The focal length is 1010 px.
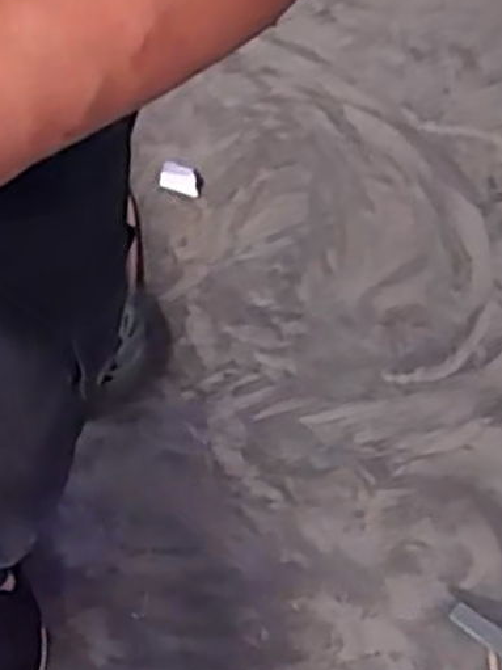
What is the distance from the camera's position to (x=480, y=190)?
177.9 centimetres

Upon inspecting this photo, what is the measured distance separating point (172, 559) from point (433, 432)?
439 mm

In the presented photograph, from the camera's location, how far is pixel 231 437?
1.451 m

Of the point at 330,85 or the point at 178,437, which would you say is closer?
the point at 178,437

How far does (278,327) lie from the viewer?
1.578m

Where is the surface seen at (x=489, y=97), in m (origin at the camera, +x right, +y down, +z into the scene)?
(0.429, -0.422, 1.912)

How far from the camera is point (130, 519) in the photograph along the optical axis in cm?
136.1

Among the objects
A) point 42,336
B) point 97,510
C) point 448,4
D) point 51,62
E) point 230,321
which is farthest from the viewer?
point 448,4

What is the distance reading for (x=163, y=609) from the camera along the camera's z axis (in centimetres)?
130.4

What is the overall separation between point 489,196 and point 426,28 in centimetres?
37.0

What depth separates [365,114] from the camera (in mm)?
1834

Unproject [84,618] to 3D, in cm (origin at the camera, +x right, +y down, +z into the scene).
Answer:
(-21.4, 36.4, 126.2)

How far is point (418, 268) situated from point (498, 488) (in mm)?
399

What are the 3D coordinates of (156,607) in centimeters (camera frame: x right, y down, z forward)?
(-12.5, 36.1, 130.3)

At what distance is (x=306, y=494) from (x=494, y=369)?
15.20 inches

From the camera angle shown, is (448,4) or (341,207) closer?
(341,207)

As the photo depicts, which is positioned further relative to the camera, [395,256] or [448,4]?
[448,4]

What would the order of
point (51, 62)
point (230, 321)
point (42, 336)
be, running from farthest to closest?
point (230, 321) > point (42, 336) > point (51, 62)

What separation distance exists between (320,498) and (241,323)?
31.5cm

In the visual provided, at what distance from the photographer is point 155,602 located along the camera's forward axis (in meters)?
1.306

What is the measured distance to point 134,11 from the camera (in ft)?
1.217

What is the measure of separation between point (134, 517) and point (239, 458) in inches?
6.99

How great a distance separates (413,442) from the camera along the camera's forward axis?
1488mm
